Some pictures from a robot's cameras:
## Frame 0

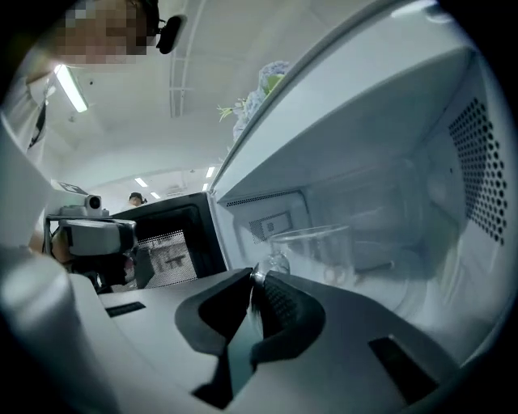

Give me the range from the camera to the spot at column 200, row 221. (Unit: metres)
0.22m

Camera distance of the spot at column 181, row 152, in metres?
2.34m

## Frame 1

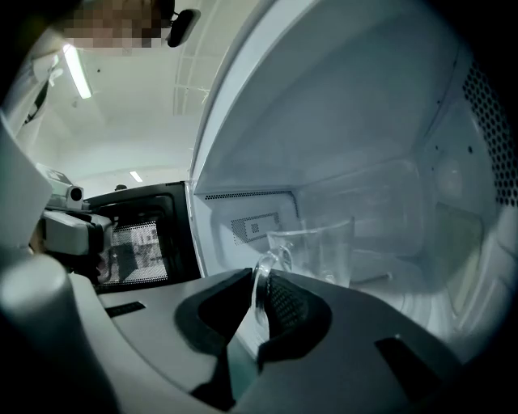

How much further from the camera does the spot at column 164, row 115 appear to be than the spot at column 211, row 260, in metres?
1.63m

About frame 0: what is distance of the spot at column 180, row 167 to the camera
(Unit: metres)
2.40m

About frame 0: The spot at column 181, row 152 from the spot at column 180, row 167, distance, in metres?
0.33m

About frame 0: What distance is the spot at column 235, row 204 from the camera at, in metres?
0.24m

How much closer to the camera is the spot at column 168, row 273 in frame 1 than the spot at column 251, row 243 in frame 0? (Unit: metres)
0.09m

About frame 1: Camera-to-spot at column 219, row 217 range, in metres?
0.22m

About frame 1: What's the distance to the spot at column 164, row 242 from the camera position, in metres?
0.18m

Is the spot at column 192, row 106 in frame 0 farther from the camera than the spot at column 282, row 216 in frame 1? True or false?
true

